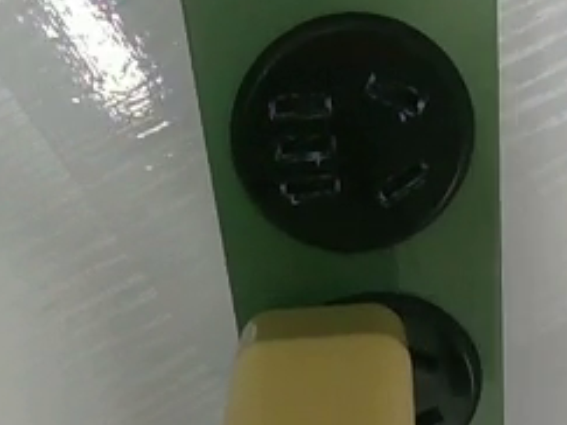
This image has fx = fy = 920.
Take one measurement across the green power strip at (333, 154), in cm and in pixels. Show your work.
Physical span ~ 4.5 cm
Endpoints: (209, 157), (498, 151)
Span in pixels = sqrt((498 - 209)**2 + (157 - 151)**2) = 289 px
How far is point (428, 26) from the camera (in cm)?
13.2
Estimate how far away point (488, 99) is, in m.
0.138
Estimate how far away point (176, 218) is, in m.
0.174
